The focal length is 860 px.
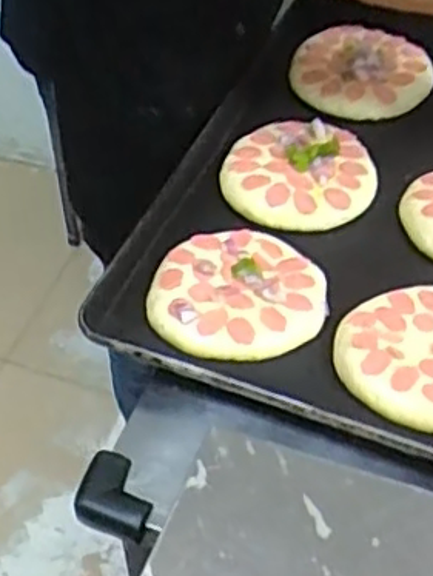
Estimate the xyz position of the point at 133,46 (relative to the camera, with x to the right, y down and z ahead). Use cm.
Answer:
(-9.3, -26.2, 96.7)

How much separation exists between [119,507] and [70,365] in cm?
111.8

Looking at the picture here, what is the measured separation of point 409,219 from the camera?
83.0cm

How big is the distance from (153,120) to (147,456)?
1.621 ft

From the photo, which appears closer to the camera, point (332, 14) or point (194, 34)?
point (194, 34)

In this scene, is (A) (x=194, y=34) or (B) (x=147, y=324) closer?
(B) (x=147, y=324)

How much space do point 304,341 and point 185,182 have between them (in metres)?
0.24

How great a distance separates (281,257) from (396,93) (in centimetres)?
30.9

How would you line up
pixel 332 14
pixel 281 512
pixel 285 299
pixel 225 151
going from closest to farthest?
1. pixel 281 512
2. pixel 285 299
3. pixel 225 151
4. pixel 332 14

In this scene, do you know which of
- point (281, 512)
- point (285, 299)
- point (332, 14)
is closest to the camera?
point (281, 512)

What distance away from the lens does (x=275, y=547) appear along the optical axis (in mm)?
493

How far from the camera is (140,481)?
0.67 m

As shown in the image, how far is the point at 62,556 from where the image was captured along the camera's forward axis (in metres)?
1.43

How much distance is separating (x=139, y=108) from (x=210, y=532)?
66.2 centimetres

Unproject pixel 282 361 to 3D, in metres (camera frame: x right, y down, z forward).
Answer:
(0.055, 0.062, 0.726)

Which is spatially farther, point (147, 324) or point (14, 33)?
point (14, 33)

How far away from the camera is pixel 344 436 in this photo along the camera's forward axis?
674mm

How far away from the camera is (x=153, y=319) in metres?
0.74

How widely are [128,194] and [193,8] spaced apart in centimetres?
29.6

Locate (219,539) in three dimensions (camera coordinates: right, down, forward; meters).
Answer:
(0.002, 0.148, 0.495)

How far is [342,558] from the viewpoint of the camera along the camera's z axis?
0.49 m

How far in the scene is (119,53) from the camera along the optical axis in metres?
0.97

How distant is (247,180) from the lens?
860 mm
